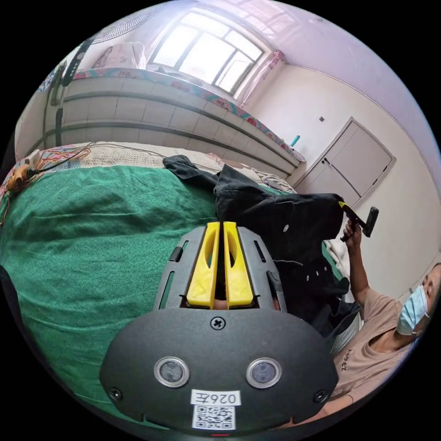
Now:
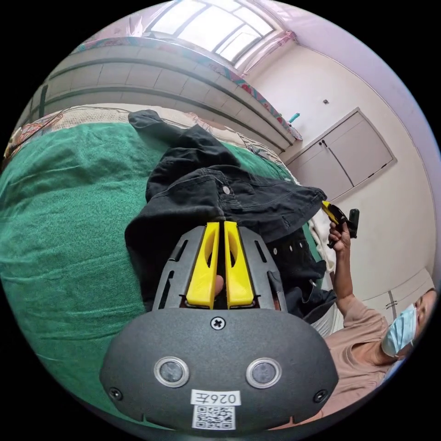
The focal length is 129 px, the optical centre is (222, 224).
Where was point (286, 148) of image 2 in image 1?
[292, 172]
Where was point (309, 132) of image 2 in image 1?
[311, 152]
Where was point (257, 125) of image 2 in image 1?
[263, 154]
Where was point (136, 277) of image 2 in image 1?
hidden
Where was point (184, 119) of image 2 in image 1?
[209, 161]
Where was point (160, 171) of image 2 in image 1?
hidden
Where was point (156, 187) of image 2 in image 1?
hidden
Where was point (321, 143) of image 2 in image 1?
[323, 161]
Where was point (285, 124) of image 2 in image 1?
[288, 149]
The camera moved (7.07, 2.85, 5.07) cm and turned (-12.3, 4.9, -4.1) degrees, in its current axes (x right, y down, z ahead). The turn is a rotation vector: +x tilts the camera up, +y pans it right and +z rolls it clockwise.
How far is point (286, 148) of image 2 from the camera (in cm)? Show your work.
Match in image 1: (292, 172)
Lens distortion: too large to triangulate
Depth by eye ≈ 193.8 cm
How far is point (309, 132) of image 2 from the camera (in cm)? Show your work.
Match in image 1: (311, 152)
Lens distortion: too large to triangulate
Depth by eye ≈ 157.4 cm
